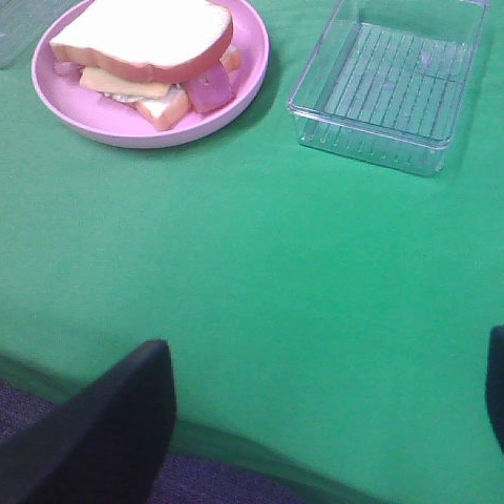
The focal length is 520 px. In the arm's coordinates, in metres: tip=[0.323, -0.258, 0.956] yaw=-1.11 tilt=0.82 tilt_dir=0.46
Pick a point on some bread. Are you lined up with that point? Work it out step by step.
Bread: at (146, 41)
Spot straight below the gripper: (314, 448)
Gap right in the picture ≈ -0.139 m
Gap up in the picture ≈ 0.314 m
Picture right, in the arm's axes = (cos(yaw), sin(yaw)) = (cos(-1.11), sin(-1.11)) = (0.445, -0.896)
Picture up, in the arm's axes = (-sin(yaw), cos(yaw)) = (0.896, 0.445)
Move = gap right × picture right + gap up × picture up = -0.139 × (0.445, -0.896) + 0.314 × (0.896, 0.445) = (0.219, 0.264) m
New position = tip + move = (0.323, -0.258) + (0.219, 0.264) = (0.542, 0.006) m
Length of the move = √(0.219² + 0.264²) = 0.343 m
Lined up (within 0.02 m)? 0.343 ≥ 0.02, so no
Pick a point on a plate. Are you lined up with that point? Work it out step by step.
Plate: at (92, 114)
Spot straight below the gripper: (314, 448)
Gap right in the picture ≈ -0.191 m
Gap up in the picture ≈ 0.270 m
Picture right, in the arm's axes = (cos(yaw), sin(yaw)) = (cos(-1.11), sin(-1.11)) = (0.445, -0.896)
Picture up, in the arm's axes = (-sin(yaw), cos(yaw)) = (0.896, 0.445)
Move = gap right × picture right + gap up × picture up = -0.191 × (0.445, -0.896) + 0.270 × (0.896, 0.445) = (0.157, 0.291) m
New position = tip + move = (0.323, -0.258) + (0.157, 0.291) = (0.480, 0.033) m
Length of the move = √(0.157² + 0.291²) = 0.331 m
Lined up (within 0.02 m)? 0.331 ≥ 0.02, so no
